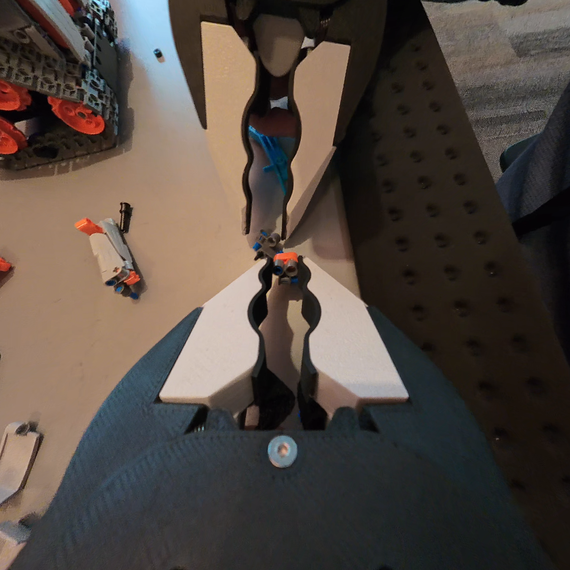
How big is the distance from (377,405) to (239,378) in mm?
38

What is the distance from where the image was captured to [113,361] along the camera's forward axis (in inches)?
6.56

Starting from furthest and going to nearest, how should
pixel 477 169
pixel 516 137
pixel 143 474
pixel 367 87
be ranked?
pixel 516 137, pixel 367 87, pixel 477 169, pixel 143 474

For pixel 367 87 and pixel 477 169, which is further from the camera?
pixel 367 87

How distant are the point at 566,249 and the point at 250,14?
0.714 ft

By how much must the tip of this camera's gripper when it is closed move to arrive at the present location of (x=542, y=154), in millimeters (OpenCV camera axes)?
(185, -78, 20)

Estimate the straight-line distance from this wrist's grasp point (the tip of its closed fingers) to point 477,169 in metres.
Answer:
0.144

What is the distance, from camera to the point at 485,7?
1.314 meters

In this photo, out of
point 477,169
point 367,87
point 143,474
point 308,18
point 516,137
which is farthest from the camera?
point 516,137

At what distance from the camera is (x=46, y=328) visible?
178mm

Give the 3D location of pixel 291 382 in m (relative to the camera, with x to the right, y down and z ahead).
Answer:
(0.004, 0.062, 0.153)

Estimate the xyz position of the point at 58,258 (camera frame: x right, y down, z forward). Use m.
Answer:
(-0.183, -0.021, 0.193)

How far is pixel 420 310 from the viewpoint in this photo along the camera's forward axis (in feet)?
0.453

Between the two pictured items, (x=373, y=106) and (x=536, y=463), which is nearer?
(x=536, y=463)

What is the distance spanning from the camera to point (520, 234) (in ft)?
0.569

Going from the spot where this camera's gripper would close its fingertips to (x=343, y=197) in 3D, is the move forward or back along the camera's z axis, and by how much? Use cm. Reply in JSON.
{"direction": "forward", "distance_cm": 3.2}

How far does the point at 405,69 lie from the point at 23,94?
11.55 inches

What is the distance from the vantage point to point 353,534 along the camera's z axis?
3.9cm

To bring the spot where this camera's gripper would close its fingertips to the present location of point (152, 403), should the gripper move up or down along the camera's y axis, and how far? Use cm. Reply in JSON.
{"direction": "down", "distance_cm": 4.6}

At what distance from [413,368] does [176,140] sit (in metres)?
0.253

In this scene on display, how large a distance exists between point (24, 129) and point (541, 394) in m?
0.461

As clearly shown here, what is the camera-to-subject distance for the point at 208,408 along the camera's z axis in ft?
0.203

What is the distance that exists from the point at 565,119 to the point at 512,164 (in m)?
0.062

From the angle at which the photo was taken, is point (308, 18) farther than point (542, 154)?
No

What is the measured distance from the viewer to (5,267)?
0.620ft

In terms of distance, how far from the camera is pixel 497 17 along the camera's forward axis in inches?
50.43

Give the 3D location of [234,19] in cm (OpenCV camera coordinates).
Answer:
(-2.4, -12.6, 11.3)
